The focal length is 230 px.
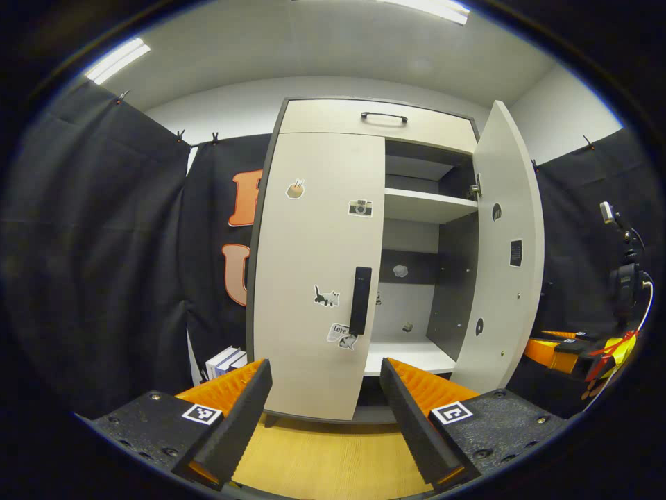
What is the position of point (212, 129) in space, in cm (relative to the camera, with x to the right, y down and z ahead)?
(-77.9, -90.2, 109.4)

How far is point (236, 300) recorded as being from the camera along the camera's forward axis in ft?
3.299

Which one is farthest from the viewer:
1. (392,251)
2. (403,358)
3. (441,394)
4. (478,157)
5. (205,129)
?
(205,129)

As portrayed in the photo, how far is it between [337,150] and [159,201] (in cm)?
93.5

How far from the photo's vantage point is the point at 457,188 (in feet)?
1.905

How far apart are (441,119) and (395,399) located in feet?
2.241

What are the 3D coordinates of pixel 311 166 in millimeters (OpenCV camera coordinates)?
(-48, -214, 466)

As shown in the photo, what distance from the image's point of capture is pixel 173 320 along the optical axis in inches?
34.73

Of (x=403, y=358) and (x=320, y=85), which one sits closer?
(x=403, y=358)

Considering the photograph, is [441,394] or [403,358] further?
[403,358]

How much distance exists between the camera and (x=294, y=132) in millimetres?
480

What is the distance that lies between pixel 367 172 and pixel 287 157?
7.47 inches

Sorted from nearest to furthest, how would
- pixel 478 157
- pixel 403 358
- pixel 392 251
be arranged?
1. pixel 478 157
2. pixel 403 358
3. pixel 392 251

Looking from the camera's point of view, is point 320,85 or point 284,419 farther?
point 320,85

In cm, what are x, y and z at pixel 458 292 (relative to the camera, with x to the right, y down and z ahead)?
(35.7, 13.3, 54.6)

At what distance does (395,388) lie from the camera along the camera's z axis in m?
0.104

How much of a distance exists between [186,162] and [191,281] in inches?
31.24

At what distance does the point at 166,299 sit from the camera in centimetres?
87.1

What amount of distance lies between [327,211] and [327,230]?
4.5cm

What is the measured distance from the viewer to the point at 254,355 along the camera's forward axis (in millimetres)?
448

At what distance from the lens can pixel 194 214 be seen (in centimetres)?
102.5

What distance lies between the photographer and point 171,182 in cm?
90.0

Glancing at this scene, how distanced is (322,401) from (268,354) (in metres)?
0.203
